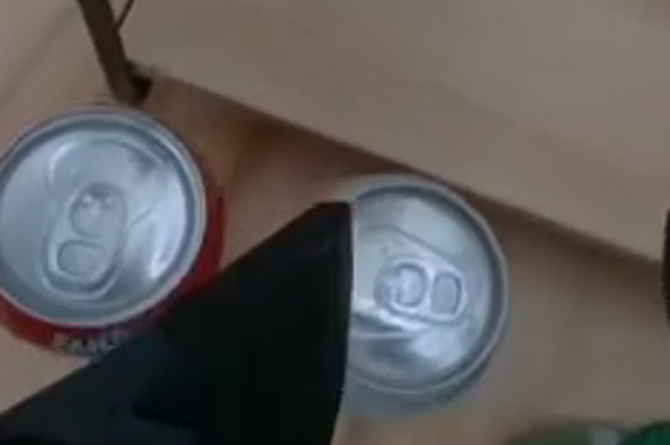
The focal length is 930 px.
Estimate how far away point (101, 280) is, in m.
0.222
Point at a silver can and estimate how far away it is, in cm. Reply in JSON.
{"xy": [429, 295], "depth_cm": 24.1}
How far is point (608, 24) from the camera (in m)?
0.372
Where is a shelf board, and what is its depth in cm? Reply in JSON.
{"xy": [657, 29], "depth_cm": 37.7}
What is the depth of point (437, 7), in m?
0.355
